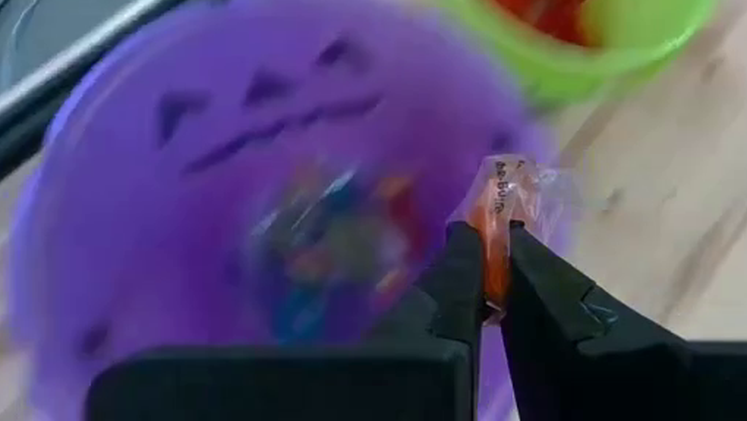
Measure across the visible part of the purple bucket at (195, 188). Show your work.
Actual span ~ 16.6 cm
Edge pixels: (10, 247), (518, 100)
Span in the image = sqrt((518 - 10)**2 + (247 - 100)**2) = 529 px
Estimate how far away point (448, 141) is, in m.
0.234
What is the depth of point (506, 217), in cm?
10.6
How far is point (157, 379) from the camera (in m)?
0.036
